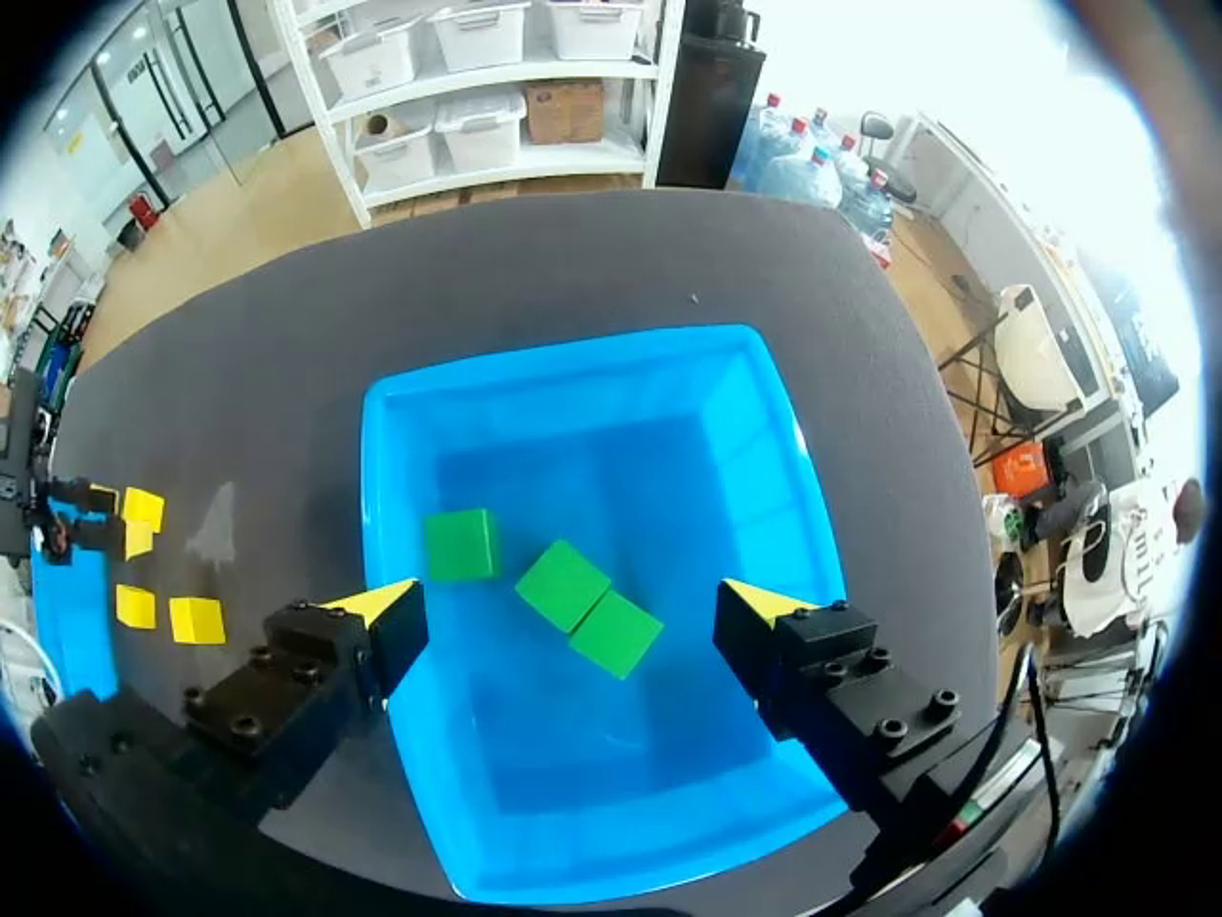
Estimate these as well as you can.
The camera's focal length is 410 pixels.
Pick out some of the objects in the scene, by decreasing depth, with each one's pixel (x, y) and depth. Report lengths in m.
white storage shelf: [617, 151]; 1.175 m
brown cardboard box: [568, 111]; 1.053 m
white plastic storage box: [403, 155]; 0.977 m
white plastic storage box: [480, 132]; 0.968 m
clear plastic water bottle: [797, 178]; 0.949 m
clear plastic water bottle: [793, 142]; 0.931 m
clear plastic water bottle: [867, 207]; 0.887 m
clear plastic water bottle: [850, 169]; 0.885 m
blue plastic bin: [676, 461]; 0.207 m
green cube: [463, 545]; 0.173 m
green cube: [564, 585]; 0.155 m
green cube: [617, 633]; 0.150 m

